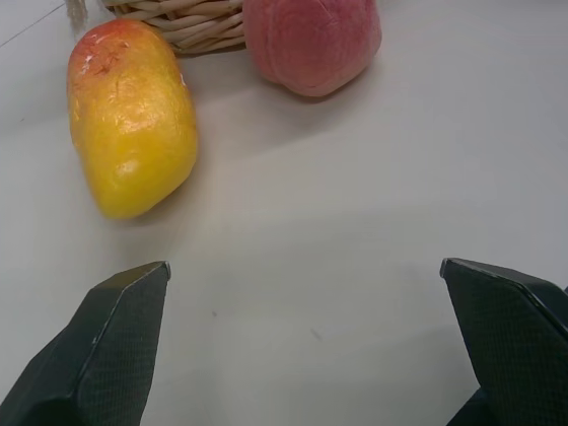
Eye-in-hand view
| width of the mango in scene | 52mm |
